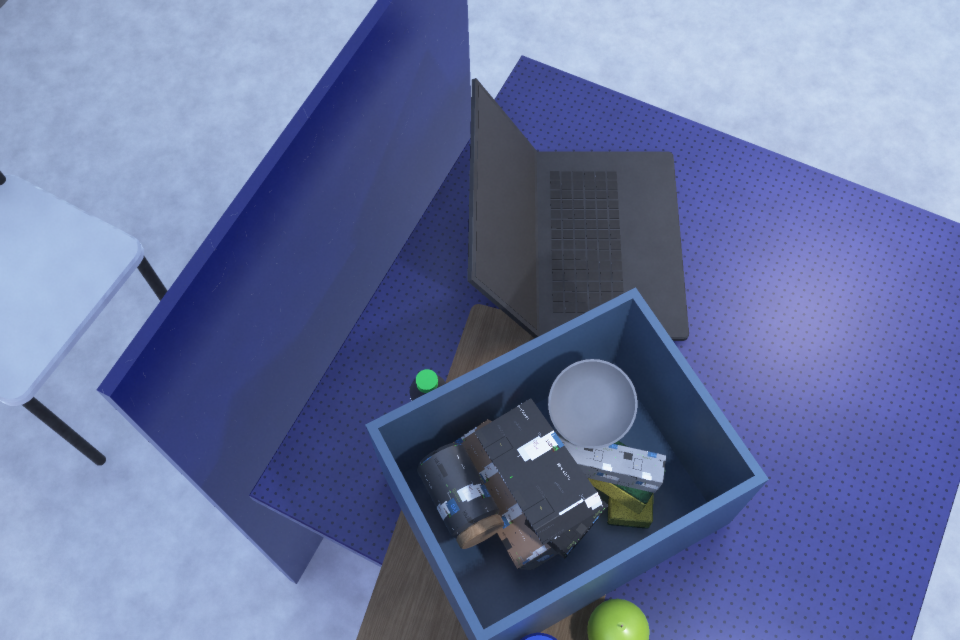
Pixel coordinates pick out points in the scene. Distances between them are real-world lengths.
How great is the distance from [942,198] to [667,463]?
1711 millimetres

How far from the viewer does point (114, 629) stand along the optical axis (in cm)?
222.2

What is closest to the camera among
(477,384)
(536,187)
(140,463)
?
(477,384)

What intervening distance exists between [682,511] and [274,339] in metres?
0.683

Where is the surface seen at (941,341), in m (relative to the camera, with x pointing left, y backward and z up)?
(-0.710, -1.494, -0.033)

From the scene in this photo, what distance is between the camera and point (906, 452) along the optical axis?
1.418 meters

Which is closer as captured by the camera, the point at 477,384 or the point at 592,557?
the point at 477,384

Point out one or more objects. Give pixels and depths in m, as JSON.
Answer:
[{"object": "box", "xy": [539, 471], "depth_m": 1.190}, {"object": "laptop", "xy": [570, 226], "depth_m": 1.576}]

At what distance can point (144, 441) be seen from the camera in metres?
2.416

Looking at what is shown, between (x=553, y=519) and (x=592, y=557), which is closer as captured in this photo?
(x=553, y=519)

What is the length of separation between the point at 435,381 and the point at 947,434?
761 millimetres

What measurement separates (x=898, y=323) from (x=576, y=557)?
0.628 metres

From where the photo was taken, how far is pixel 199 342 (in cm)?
132.0

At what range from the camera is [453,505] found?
49.59 inches

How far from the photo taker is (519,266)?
1.477m

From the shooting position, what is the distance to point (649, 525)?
53.31 inches

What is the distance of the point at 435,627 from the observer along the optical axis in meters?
1.321

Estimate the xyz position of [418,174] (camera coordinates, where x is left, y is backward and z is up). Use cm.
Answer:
(11.7, -185.5, 27.8)
